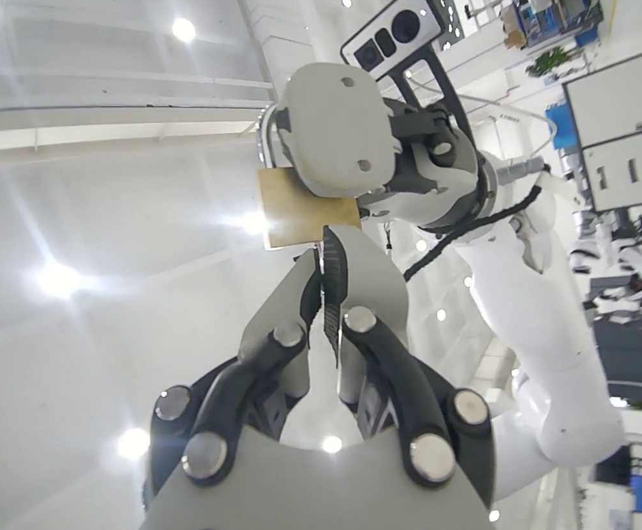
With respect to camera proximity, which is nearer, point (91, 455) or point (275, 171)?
point (275, 171)

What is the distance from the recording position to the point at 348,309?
95 millimetres

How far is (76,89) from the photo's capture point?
2343mm

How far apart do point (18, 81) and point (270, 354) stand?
134.07 inches

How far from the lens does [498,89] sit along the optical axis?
533.6 cm

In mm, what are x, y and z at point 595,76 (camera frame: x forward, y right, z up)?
(1571, 1512, 1027)

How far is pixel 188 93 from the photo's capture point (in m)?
2.969

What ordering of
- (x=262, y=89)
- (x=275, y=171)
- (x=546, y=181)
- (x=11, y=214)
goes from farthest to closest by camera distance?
(x=262, y=89) > (x=11, y=214) > (x=546, y=181) > (x=275, y=171)

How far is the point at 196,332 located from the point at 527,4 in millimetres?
6313

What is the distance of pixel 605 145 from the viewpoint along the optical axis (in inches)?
64.13

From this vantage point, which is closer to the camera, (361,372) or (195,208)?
(361,372)

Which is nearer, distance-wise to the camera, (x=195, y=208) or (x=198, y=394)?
(x=198, y=394)

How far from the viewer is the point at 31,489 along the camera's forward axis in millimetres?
2046

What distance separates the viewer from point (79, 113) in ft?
7.266

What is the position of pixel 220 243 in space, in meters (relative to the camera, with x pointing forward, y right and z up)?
(3.288, -1.054, 0.244)

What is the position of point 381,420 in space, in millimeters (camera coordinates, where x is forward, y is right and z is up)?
(78, 15, -38)

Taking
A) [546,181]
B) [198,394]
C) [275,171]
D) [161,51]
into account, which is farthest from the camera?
[161,51]

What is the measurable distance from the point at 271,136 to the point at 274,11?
4.505 m

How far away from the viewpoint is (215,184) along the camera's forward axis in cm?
326.8

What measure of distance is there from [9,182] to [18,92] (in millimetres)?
701

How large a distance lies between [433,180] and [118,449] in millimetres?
3317

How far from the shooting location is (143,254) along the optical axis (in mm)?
2800

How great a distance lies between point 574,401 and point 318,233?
0.423 metres
